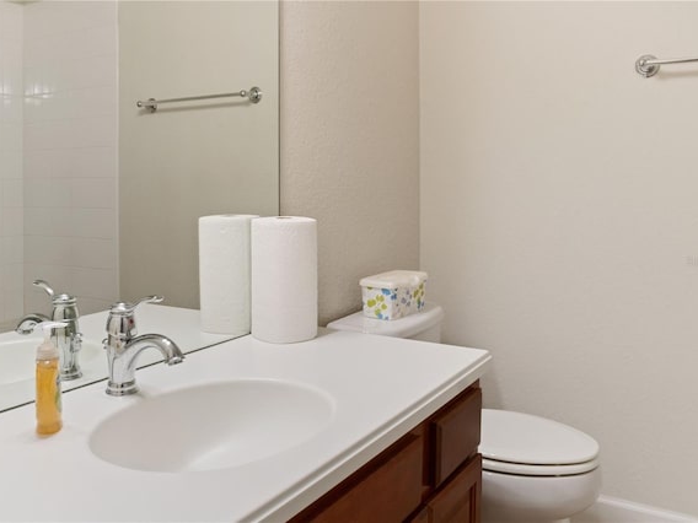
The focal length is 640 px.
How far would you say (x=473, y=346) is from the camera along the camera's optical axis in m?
2.19

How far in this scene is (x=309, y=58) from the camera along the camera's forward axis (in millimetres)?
1626

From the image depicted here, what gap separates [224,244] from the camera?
142cm

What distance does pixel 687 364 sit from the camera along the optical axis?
1846mm

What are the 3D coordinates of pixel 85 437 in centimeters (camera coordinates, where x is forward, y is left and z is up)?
(88, 36, -24)

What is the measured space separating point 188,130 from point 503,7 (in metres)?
1.18

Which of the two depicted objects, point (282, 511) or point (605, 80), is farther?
point (605, 80)

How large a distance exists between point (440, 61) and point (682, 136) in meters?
0.78

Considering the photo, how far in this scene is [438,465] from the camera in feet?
3.77

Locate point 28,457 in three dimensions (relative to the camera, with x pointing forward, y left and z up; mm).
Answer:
(811, 407, -249)

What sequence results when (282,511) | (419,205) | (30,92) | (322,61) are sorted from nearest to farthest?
(282,511)
(30,92)
(322,61)
(419,205)

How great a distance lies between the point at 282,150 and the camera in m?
1.56

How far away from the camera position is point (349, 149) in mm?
1797

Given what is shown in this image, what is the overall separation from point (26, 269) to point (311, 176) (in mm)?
785

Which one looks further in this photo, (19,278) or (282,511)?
(19,278)

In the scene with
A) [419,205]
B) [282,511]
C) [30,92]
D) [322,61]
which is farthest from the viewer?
[419,205]

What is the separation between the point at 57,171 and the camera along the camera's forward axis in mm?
1069

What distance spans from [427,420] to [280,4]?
3.45 ft

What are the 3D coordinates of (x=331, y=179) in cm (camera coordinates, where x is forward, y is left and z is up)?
(172, 5, 22)

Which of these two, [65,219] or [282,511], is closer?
[282,511]

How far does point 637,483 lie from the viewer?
1.96 meters

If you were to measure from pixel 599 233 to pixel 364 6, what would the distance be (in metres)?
0.97

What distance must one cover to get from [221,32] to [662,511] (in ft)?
5.94
